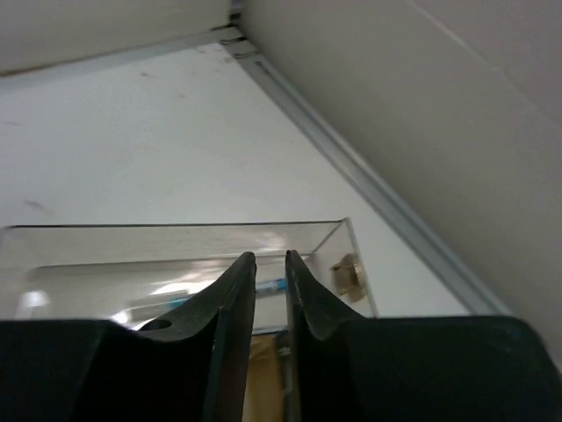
<question>Which is more close to camera, point (228, 79) or point (434, 55)?</question>
<answer>Pretty sure it's point (434, 55).</answer>
<question>Can you see whether point (194, 258) or point (493, 202) is farther from the camera?</question>
<answer>Point (493, 202).</answer>
<question>Could you tell me how far apart point (434, 55) and point (11, 292) really are?</question>
<answer>39.8 cm</answer>
<question>Which would the camera see as farther away: point (388, 219) or point (186, 231)?</question>
<answer>Point (388, 219) is more distant.</answer>
<question>Say how far point (194, 258) is from point (388, 219).</question>
<answer>22.4 cm or so.</answer>
<question>What's the distance from my viewpoint to point (11, 292)?</question>
<answer>Somewhere near 22.8 cm.</answer>
<question>Point (186, 231) from point (228, 79), distance?</question>
<answer>22.5 cm or so.</answer>
